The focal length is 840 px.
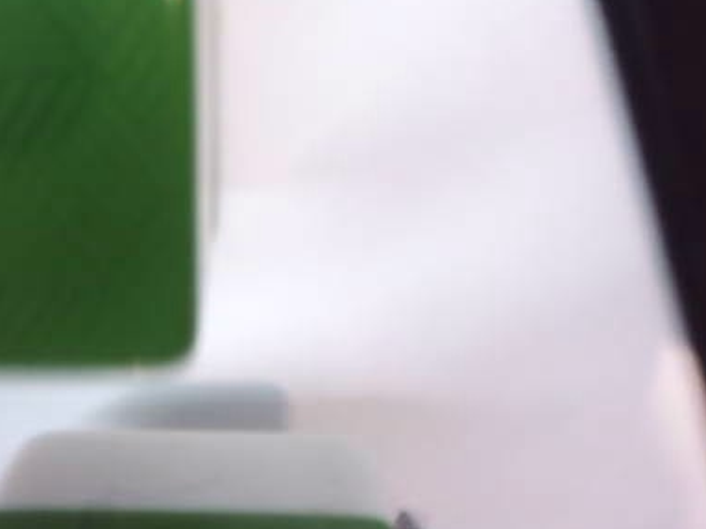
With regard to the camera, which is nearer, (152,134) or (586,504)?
(152,134)

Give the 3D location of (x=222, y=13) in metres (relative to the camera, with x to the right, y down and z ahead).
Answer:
(-0.015, -0.029, 0.095)

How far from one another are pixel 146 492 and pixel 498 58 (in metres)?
0.064

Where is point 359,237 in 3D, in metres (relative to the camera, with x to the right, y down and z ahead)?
(0.001, -0.004, 0.110)

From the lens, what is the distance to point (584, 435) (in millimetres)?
127

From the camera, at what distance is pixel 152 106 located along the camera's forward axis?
0.180 ft

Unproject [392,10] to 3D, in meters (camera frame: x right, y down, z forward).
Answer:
(0.005, -0.030, 0.097)

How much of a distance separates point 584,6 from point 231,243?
0.169 feet

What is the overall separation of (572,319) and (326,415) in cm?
3.6

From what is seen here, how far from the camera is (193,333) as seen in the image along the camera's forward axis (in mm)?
66

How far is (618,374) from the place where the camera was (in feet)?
0.403

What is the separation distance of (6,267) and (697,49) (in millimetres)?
80

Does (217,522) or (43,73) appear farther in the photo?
(217,522)

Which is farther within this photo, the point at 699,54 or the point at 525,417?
the point at 525,417

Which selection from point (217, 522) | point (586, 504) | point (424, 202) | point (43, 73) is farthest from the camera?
point (586, 504)

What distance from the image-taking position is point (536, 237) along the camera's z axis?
11.2 cm

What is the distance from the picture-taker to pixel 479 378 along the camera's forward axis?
0.121 metres

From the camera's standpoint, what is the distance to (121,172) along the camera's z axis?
57mm

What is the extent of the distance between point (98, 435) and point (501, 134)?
6.2cm

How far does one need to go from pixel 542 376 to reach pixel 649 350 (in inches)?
0.58

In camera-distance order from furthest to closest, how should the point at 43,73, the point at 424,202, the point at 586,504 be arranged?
the point at 586,504, the point at 424,202, the point at 43,73

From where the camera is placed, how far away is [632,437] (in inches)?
5.04

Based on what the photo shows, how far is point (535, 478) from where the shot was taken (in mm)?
130
